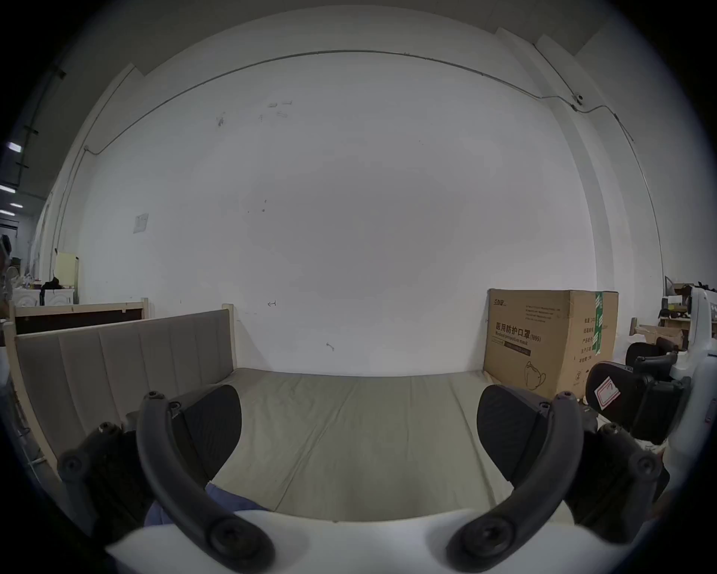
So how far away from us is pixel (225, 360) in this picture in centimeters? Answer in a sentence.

The depth of pixel (225, 360) is 99.8 centimeters.

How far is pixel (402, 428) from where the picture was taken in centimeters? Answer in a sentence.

Pixel (402, 428) appears at a camera distance of 62.0 centimeters.

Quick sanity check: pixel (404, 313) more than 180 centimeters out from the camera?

no

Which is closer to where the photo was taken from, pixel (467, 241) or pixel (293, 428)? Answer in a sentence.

Of pixel (467, 241) and pixel (293, 428), the camera is closer to pixel (293, 428).

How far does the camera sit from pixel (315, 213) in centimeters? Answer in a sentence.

Relative to the camera, pixel (315, 213) sits at a depth of 114.4 centimeters.

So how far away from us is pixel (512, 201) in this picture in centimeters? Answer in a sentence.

From the lens, pixel (512, 201) is about 112.2 centimeters away.

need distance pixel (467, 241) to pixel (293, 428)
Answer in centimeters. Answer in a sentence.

The vector from pixel (467, 241) to pixel (293, 428) has a length of 127.2 centimeters.

